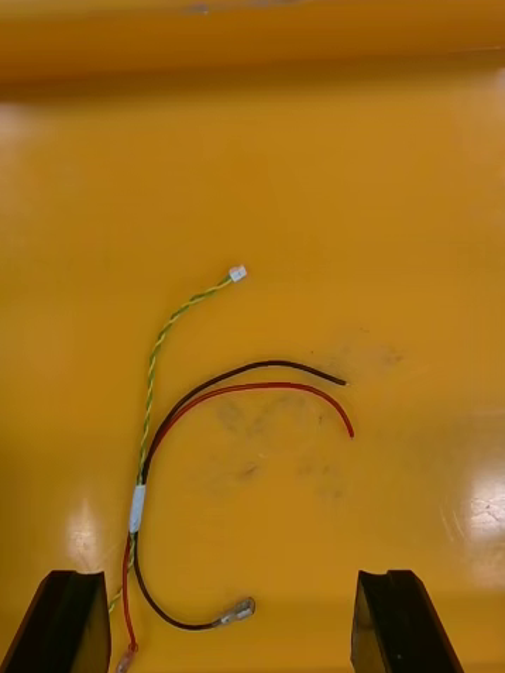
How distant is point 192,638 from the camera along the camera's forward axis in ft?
0.856

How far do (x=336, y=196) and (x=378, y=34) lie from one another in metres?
0.056

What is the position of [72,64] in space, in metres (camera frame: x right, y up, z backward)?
(-0.055, 0.084, -0.166)

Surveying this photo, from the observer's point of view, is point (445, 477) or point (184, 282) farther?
point (445, 477)

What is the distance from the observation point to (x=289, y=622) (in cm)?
25.9

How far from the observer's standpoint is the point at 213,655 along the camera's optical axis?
0.867ft

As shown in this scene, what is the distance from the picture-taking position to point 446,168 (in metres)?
0.196

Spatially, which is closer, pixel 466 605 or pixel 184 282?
pixel 184 282

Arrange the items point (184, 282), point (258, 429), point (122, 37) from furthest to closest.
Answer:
point (258, 429) > point (184, 282) > point (122, 37)

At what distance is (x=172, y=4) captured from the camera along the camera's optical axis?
12.2 cm

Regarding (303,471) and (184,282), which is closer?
(184,282)

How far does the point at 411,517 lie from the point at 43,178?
201 mm

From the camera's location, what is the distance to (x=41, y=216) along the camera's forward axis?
7.81 inches

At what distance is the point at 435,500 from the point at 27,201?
202 mm

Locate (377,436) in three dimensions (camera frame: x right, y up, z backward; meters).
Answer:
(0.051, -0.041, -0.229)

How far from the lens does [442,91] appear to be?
188 millimetres

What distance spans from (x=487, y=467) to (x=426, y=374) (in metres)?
0.051

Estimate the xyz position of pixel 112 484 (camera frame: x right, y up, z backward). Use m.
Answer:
(-0.059, -0.062, -0.234)

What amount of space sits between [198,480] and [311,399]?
0.193 feet

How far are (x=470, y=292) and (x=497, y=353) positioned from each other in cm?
2.8

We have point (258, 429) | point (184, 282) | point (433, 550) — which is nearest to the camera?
point (184, 282)

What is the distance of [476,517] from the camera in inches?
9.56

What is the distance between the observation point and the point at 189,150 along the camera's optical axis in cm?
19.2
